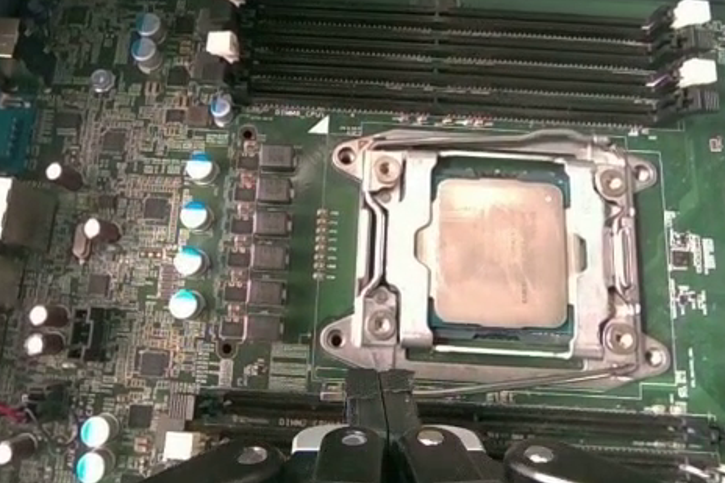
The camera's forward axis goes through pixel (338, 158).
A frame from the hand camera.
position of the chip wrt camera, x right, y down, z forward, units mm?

(47, 27, 182)

